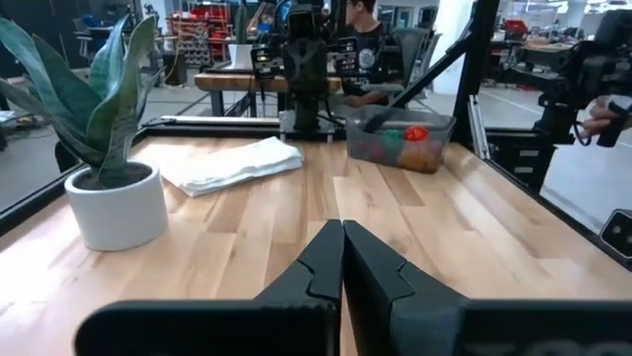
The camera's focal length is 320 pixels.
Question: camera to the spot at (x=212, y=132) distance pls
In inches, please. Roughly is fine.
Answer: 29 inches from the camera.

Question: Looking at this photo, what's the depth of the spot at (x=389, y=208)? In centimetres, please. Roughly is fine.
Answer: It's 47 centimetres away.

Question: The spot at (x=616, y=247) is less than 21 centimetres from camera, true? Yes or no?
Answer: No

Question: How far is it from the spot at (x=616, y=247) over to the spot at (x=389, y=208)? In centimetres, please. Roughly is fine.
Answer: It's about 27 centimetres.

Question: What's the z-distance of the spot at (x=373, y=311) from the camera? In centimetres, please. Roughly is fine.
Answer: I'd say 7 centimetres.

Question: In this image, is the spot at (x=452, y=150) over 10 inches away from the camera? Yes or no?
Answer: Yes

